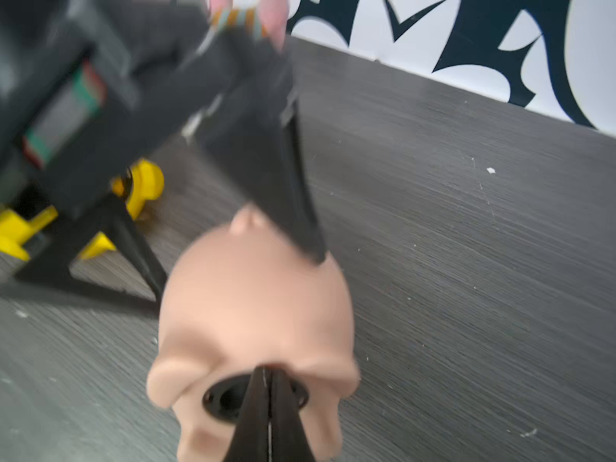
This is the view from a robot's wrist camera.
I'd like the distance from the camera to the surface at (114, 142). (in centimeters) Answer in JSON.
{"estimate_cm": 5.6}
What distance separates the surface at (500, 143) from the camera in centimeters? Answer in JSON.
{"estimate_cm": 30.8}
the camera and the surface at (262, 115) less than 11 centimetres apart? Answer in JSON.
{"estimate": true}
How far does the camera sit from the surface at (304, 257) in centimeters? Answer in JSON.
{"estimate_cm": 10.9}
Distance of the surface at (392, 151) from the lens in centimeters? Answer in JSON.
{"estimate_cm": 29.4}
Please tell me whether the surface at (243, 413) or the surface at (578, 283) is farther from the camera. Answer in JSON.
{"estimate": "surface at (578, 283)"}
